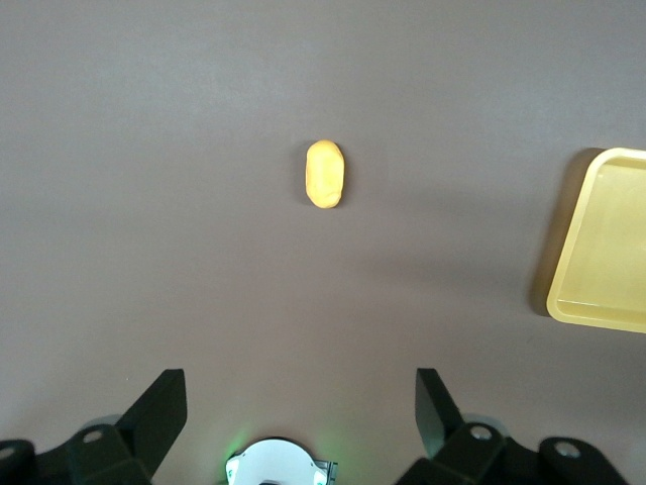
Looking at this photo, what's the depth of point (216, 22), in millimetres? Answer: 536 mm.
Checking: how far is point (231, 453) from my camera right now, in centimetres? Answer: 73.9 cm.
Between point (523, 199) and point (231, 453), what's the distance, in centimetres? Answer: 68.0 cm.
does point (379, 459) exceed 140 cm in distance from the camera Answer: Nope.
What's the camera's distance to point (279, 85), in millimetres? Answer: 554 mm.
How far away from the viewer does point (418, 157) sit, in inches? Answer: 22.4 in.
